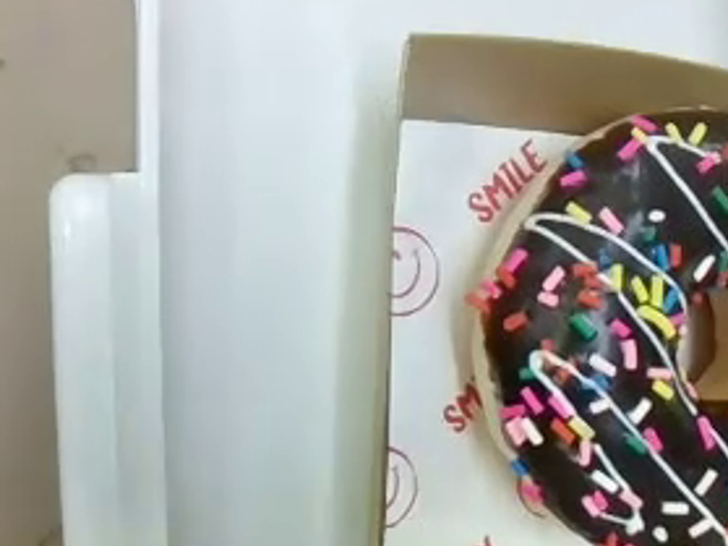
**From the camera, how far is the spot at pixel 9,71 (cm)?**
17.2 cm from the camera.

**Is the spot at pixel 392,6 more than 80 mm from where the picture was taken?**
yes

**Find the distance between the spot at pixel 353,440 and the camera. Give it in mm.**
Depth: 190 mm.

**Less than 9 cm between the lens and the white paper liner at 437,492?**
no

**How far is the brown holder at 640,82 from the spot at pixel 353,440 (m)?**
0.092 m

